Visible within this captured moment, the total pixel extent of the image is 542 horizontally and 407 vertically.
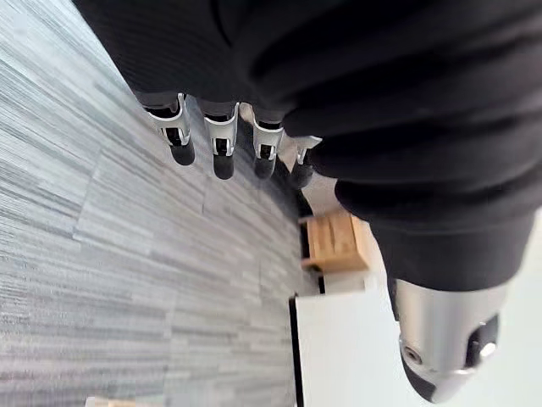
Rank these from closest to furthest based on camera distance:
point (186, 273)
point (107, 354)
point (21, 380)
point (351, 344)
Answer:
point (21, 380), point (107, 354), point (186, 273), point (351, 344)

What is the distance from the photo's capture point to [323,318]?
148.7cm

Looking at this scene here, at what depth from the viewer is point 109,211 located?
0.73 metres

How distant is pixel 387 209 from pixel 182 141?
0.13m

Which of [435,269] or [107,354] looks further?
[107,354]

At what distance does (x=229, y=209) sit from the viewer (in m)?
1.22

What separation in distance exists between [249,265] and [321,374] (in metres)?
0.72

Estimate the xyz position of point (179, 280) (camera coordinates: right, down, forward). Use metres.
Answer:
(-0.330, 0.231, 0.863)

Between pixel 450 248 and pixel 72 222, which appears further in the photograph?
pixel 72 222

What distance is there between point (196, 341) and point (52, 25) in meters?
1.04

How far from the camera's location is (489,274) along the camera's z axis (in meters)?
0.07

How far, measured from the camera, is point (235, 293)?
108.1cm

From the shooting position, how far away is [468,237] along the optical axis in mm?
60

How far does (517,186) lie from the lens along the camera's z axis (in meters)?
0.05

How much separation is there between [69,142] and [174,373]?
0.71 meters

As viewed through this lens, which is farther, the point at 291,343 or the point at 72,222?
the point at 291,343

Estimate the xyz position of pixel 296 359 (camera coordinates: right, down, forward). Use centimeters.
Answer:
(10.9, 82.0, 141.8)

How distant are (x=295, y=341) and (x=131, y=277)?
101.3 centimetres

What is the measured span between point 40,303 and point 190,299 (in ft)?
1.34

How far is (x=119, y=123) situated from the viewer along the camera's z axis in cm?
83.2

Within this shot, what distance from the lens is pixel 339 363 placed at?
1.34 meters

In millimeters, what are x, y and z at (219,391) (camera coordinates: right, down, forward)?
(-197, 617, 883)

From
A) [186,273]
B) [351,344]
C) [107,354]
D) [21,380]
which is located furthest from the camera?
[351,344]
